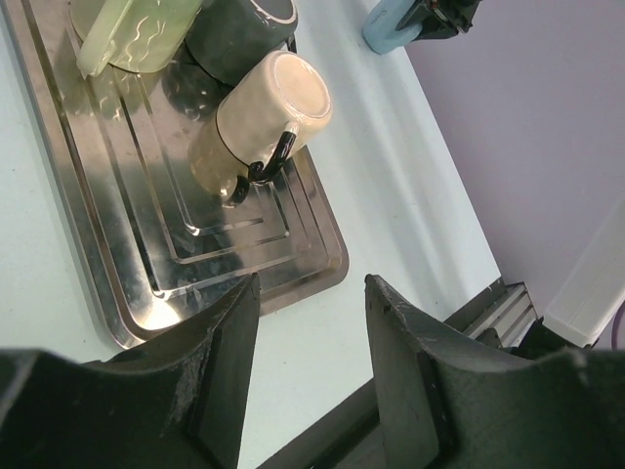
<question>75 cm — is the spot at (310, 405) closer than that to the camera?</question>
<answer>yes</answer>
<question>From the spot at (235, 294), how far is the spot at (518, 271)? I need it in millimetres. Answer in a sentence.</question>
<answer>The straight-line distance between the spot at (235, 294) and the spot at (518, 271) is 786 mm.</answer>
